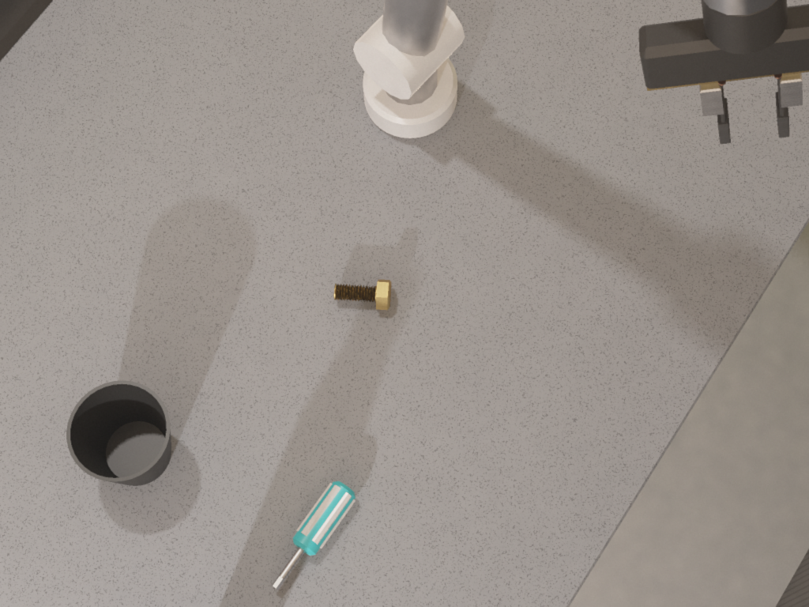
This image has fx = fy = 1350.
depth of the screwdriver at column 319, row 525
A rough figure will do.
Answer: 44 inches
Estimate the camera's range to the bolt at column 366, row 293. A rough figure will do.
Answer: 47 inches
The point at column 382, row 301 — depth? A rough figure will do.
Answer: 47 inches
